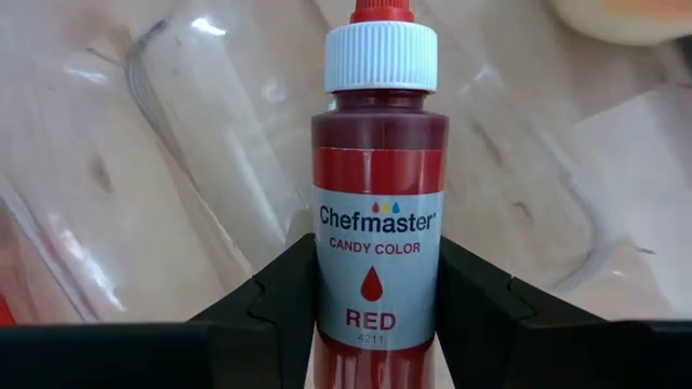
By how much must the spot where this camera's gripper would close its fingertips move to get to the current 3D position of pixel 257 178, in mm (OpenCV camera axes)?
(-55, -27, 74)

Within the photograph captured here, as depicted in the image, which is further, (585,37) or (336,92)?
(585,37)

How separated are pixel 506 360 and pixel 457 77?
0.483 feet

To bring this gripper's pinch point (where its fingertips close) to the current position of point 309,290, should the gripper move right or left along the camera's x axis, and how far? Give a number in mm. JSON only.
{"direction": "left", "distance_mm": 19}

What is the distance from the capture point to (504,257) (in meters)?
0.178

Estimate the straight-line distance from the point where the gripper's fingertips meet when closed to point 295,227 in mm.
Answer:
80

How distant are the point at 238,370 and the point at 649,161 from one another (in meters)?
0.210

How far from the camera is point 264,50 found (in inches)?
7.10

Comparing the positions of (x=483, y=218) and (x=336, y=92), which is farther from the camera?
(x=483, y=218)

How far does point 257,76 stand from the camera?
0.181 meters

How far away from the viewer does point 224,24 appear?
0.601 feet

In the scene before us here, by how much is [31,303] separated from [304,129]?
187 mm

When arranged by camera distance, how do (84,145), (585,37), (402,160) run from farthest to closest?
(84,145), (585,37), (402,160)

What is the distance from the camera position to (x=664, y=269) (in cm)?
17.0

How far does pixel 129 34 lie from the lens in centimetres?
19.0

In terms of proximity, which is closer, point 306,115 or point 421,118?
point 421,118

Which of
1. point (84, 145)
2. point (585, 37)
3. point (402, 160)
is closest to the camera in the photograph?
point (402, 160)

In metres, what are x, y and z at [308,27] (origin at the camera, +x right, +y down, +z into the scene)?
(-0.018, -0.084, 0.177)

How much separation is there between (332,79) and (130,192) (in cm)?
15.7

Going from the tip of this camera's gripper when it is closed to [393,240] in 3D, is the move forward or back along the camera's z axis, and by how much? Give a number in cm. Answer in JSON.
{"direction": "back", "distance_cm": 2.0}

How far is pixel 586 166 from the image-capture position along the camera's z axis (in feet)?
0.569

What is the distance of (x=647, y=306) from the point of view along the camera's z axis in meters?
0.171

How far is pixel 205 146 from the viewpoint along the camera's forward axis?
18.5 centimetres

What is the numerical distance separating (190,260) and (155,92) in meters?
0.093

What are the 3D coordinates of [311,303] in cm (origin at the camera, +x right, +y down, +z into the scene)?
(-0.8, 2.7, 8.7)

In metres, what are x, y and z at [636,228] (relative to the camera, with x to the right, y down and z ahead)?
(0.144, 0.017, 0.171)

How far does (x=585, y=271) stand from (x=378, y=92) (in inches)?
6.04
